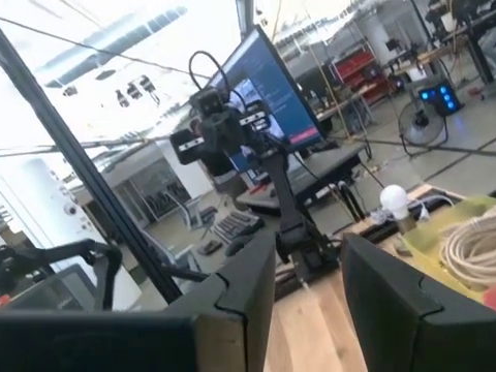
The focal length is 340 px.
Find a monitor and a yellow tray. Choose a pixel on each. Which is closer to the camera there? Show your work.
Monitor: pixel (259, 78), depth ≈ 114.0 cm
Yellow tray: pixel (423, 239), depth ≈ 69.6 cm
Comparison: 69.6 < 114.0
Closer to the camera: yellow tray
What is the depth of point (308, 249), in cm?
88.0
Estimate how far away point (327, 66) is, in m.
4.91
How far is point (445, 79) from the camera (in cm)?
444.0
